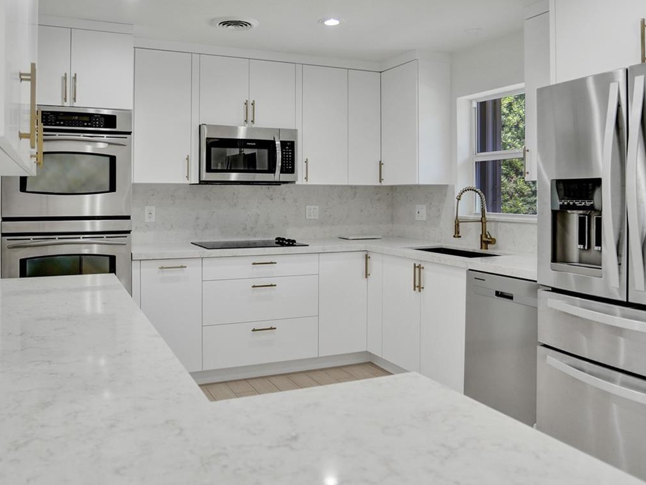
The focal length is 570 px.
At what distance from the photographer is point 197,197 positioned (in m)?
4.14

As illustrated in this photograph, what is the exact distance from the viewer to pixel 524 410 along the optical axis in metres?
2.78

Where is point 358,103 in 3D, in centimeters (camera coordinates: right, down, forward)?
(26, -106, 429)

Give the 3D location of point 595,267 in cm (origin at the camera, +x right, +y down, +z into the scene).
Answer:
(104, 9, 224)

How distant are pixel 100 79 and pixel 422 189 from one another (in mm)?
2466

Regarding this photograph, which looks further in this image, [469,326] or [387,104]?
[387,104]

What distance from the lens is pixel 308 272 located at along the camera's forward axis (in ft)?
12.6

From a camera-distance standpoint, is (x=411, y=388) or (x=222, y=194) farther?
(x=222, y=194)

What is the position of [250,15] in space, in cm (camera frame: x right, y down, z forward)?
(-42, -130, 319)

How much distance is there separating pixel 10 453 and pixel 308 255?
3.11m

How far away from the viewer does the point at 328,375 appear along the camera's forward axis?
391 cm

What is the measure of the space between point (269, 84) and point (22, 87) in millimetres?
2930

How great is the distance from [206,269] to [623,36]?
2504 millimetres

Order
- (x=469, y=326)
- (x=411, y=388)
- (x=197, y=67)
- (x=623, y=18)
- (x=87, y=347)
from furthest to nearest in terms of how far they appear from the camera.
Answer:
(x=197, y=67) → (x=469, y=326) → (x=623, y=18) → (x=87, y=347) → (x=411, y=388)

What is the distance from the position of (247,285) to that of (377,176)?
138 cm

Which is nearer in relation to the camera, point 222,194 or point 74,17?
point 74,17

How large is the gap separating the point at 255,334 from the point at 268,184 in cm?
110

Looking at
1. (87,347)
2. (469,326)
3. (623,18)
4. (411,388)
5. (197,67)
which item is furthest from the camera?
(197,67)

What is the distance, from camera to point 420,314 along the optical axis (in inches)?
139

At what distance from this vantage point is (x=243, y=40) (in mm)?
3700

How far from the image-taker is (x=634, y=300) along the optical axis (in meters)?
2.07

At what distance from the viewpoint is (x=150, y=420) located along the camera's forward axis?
34.7 inches

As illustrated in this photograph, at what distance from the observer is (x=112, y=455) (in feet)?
2.48
